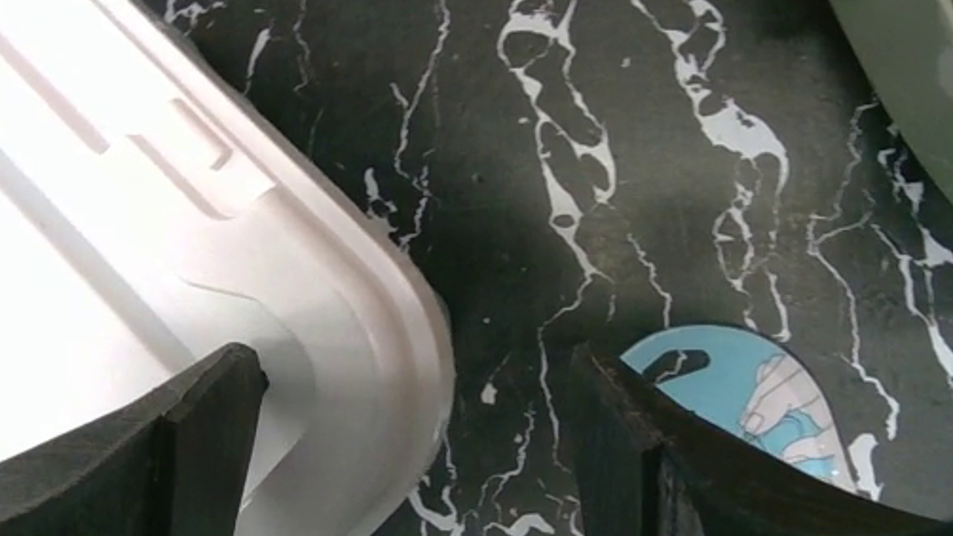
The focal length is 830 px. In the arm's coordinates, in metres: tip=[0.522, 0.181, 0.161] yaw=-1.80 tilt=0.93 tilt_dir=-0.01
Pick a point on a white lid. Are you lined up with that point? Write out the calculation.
White lid: at (145, 200)
Spot straight below the gripper: (408, 362)
Gap right in the image ≈ -0.047 m
Gap up in the image ≈ 0.030 m
Image right, in the arm's axes = (cos(yaw), sin(yaw)) = (cos(-1.80), sin(-1.80)) = (-0.227, -0.974)
Image up, in the arm's axes = (-sin(yaw), cos(yaw)) = (0.974, -0.227)
Move = gap right · image right + gap up · image up = -0.047 · (-0.227, -0.974) + 0.030 · (0.974, -0.227) = (0.040, 0.039) m
New position = tip + move = (0.522, 0.181) + (0.040, 0.039) = (0.562, 0.220) m
Distance to move = √(0.040² + 0.039²) = 0.056 m
Lined up (within 0.02 m)? 0.056 ≥ 0.02, so no
